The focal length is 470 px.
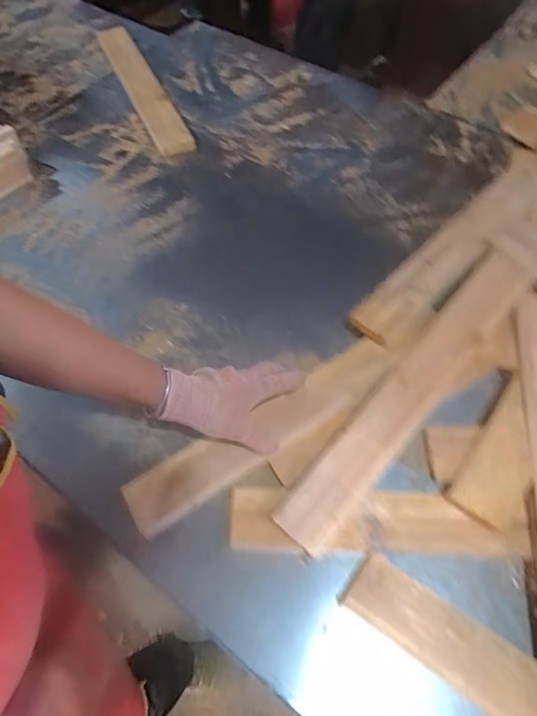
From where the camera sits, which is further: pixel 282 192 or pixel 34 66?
pixel 34 66

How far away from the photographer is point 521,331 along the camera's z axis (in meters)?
0.632

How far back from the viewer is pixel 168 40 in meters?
1.199

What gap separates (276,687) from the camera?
0.496 m

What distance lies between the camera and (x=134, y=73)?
111.5cm

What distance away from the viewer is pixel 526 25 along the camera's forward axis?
3.689ft

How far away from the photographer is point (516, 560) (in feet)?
1.737

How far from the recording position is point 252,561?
1.840ft

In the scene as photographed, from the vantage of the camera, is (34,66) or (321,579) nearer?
(321,579)

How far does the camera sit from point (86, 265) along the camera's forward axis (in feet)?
2.664

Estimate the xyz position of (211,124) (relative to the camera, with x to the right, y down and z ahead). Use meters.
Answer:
(-0.124, -0.506, 1.007)

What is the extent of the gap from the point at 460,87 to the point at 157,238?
752mm

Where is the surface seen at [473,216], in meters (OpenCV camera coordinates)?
(0.344, -0.238, 0.781)

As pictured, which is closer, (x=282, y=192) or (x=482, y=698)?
(x=482, y=698)

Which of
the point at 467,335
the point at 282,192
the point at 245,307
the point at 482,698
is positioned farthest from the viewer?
the point at 282,192

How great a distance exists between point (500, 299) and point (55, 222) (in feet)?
2.557

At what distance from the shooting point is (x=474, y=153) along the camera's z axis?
94.1 cm

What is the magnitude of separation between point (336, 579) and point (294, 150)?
0.784 m

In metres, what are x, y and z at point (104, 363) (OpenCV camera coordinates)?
(-0.171, 0.006, 0.485)

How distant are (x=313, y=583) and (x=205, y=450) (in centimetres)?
20.0

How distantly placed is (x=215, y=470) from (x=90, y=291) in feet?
1.305

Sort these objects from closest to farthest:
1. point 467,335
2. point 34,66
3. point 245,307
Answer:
point 467,335, point 245,307, point 34,66

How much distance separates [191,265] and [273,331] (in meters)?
0.200
